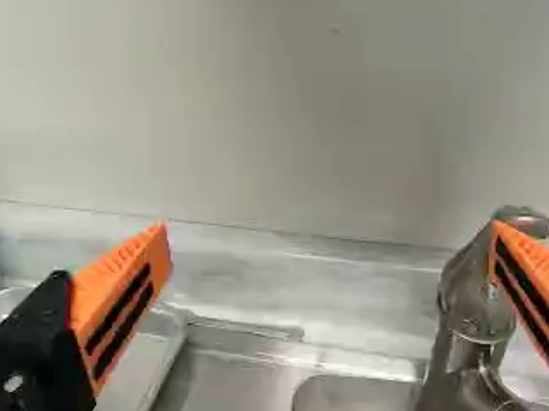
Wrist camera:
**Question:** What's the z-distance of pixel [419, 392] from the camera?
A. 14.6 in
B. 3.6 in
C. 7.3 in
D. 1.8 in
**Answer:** A

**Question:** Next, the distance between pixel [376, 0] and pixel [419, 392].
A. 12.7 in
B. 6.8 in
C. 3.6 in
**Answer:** A

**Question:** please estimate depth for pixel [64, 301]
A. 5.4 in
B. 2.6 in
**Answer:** A

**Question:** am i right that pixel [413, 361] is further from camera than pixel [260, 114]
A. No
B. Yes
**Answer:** B

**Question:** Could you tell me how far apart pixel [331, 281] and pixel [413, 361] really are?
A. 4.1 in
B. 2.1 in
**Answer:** A

